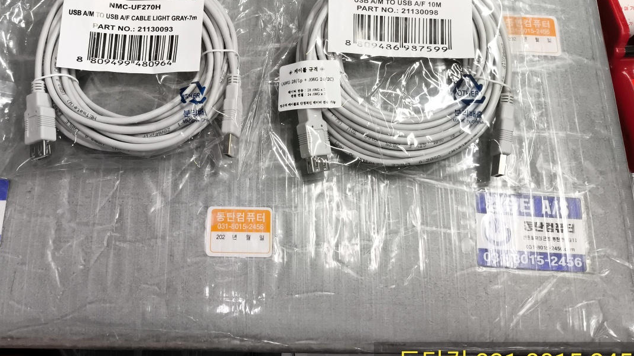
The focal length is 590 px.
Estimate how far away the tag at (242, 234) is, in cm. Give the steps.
Edge pixels: (205, 232), (272, 232)
Actual size: about 4.1 cm
Apparent size = 272 - 205 = 67 px
Depth = focal length * actual size / apparent size = 590 * 4.1 / 67 = 36.1 cm
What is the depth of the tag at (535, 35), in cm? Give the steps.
Edge pixels: (507, 34), (558, 34)
Actual size: about 3.5 cm
Apparent size = 558 - 507 = 51 px
Depth = focal length * actual size / apparent size = 590 * 3.5 / 51 = 40.5 cm
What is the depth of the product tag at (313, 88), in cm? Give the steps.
Edge pixels: (278, 87), (340, 87)
Actual size: about 4.0 cm
Apparent size = 340 - 278 = 62 px
Depth = focal length * actual size / apparent size = 590 * 4.0 / 62 = 38.1 cm
